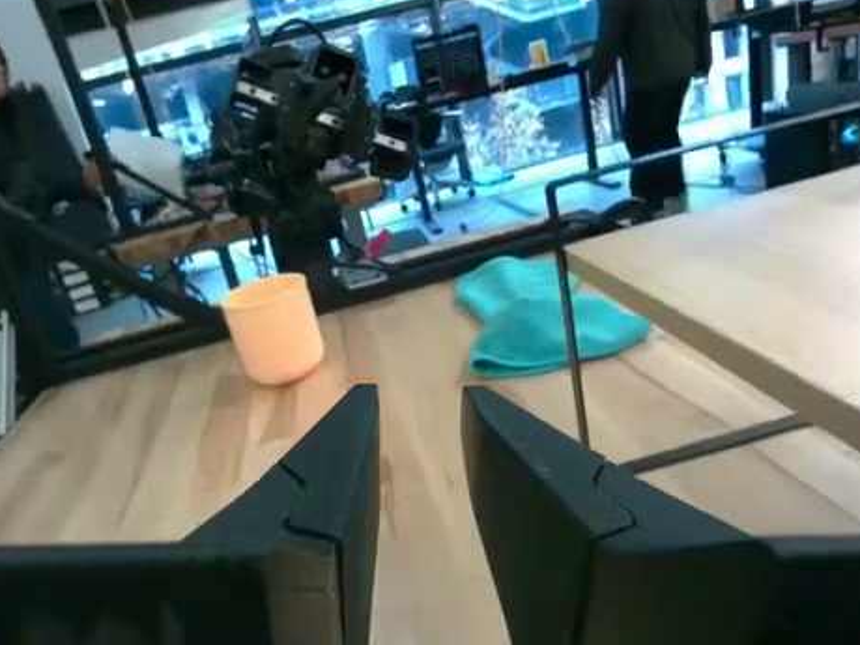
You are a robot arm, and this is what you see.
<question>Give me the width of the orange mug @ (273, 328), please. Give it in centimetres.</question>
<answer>8.2 cm or so.</answer>
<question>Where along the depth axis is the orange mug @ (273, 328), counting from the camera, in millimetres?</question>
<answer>About 571 mm from the camera.</answer>
